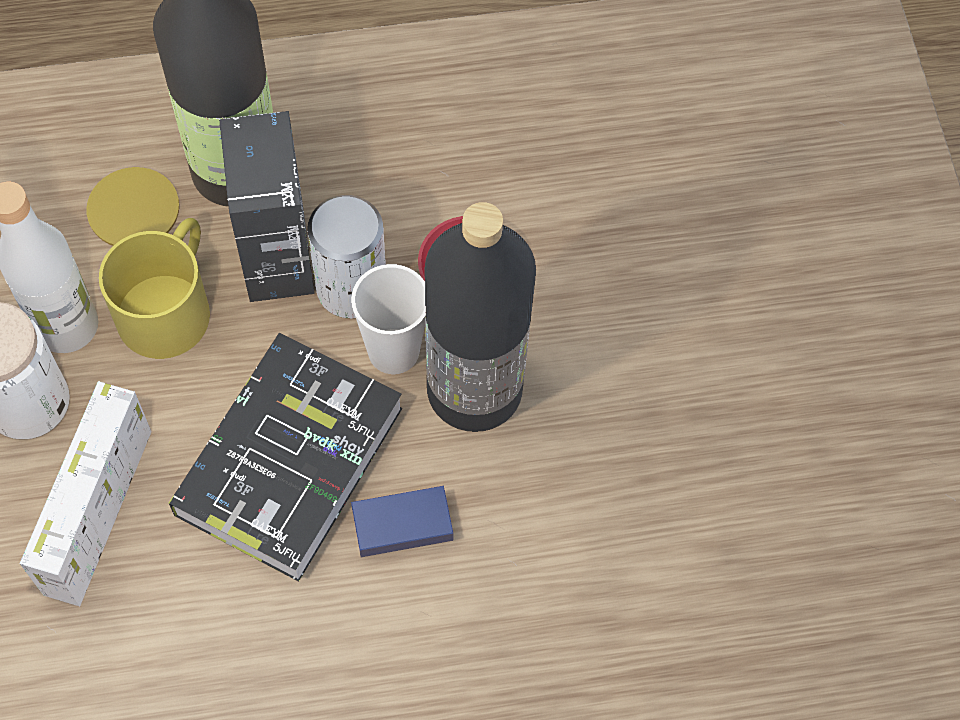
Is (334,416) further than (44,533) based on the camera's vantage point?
Yes

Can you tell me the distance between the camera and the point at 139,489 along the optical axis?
1.467m

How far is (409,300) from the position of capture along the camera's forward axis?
1.483m

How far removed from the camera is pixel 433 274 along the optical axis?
4.232 ft

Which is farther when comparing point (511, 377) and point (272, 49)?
point (272, 49)

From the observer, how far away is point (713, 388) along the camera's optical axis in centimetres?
152.1

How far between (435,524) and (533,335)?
213 millimetres

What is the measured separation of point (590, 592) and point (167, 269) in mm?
492

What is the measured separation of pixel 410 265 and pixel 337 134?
0.532 ft

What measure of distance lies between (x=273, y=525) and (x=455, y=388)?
0.641ft

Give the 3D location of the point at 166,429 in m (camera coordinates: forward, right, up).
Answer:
(1.492, -0.282, -0.063)

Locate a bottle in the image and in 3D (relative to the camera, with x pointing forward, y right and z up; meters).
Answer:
[43,274], at (1.392, -0.367, 0.072)

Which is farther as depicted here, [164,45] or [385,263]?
[385,263]

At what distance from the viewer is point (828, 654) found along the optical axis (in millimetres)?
1419

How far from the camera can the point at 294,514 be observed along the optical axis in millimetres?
1425

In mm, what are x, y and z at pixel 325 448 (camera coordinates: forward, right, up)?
(1451, -135, -78)

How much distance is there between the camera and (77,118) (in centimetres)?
162.6

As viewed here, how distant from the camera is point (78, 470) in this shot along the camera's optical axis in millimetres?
1376
